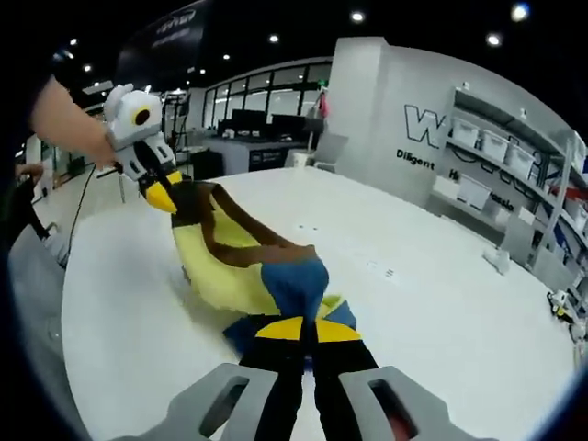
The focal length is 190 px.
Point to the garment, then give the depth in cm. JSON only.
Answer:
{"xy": [230, 271], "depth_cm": 17.1}

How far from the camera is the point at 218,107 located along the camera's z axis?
482.4cm

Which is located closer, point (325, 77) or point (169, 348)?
point (169, 348)

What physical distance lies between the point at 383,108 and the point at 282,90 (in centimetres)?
245.3

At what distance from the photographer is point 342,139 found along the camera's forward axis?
6.751 ft

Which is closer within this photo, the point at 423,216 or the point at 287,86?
the point at 423,216

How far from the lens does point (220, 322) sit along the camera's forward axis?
0.22m

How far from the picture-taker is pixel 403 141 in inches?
80.69

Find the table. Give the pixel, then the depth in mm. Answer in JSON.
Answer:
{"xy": [441, 303], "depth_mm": 291}

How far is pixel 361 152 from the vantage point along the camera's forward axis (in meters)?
2.27

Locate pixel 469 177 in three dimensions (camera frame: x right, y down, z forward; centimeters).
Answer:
(164.3, -52.4, 138.4)

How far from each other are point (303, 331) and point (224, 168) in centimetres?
268.0

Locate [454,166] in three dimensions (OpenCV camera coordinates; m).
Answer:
(1.779, -0.755, 1.729)

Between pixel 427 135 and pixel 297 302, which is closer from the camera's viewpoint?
pixel 297 302

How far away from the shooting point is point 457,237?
0.58 m

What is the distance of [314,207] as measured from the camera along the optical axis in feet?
1.91

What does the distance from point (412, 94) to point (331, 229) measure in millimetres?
2465

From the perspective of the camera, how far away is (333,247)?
0.41 meters

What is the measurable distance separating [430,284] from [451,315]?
0.09 metres
